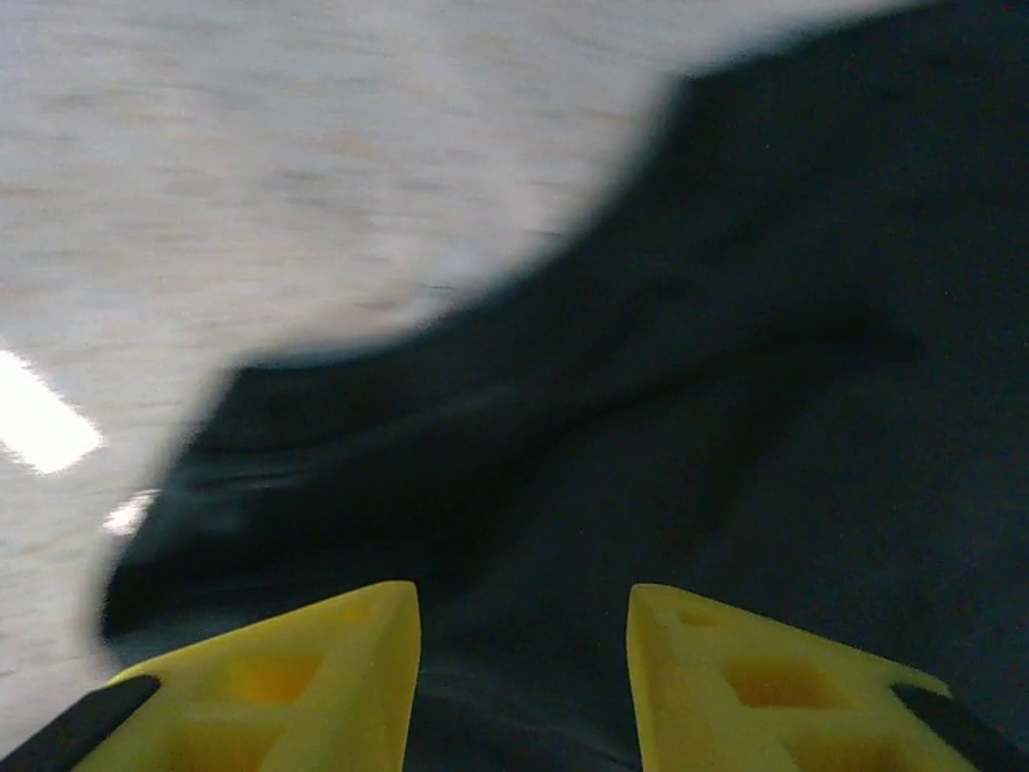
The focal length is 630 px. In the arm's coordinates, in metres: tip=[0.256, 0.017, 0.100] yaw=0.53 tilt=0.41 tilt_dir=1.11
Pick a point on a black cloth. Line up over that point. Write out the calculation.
Black cloth: pixel (751, 398)
Spot straight below the gripper: (415, 431)
Error right in the picture ≈ 0.110 m
Error up in the picture ≈ 0.000 m
Picture right, in the arm's axes = (cos(yaw), sin(yaw)) = (cos(0.53), sin(0.53)) = (0.863, 0.506)
Picture up, in the arm's axes = (-sin(yaw), cos(yaw)) = (-0.506, 0.863)
Move = error right · picture right + error up · picture up = 0.110 · (0.863, 0.506) + 0.000 · (-0.506, 0.863) = (0.095, 0.056) m
Target = tip + move = (0.256, 0.017) + (0.095, 0.056) = (0.351, 0.073) m
Length of the move = √(0.095² + 0.056²) = 0.110 m
Lined up before the move (within 0.02 m)? 0.110 ≥ 0.02, so no
